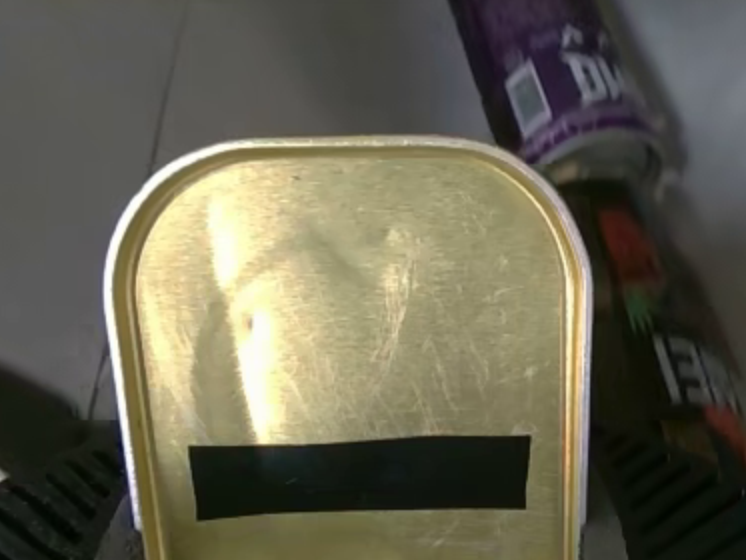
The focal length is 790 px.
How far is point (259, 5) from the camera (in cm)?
39.8
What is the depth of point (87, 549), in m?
0.088
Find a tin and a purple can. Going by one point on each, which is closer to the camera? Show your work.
Tin: at (361, 369), depth ≈ 9.1 cm
Purple can: at (547, 29), depth ≈ 28.3 cm
Comparison: 9.1 < 28.3
Answer: tin
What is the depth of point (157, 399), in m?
0.091
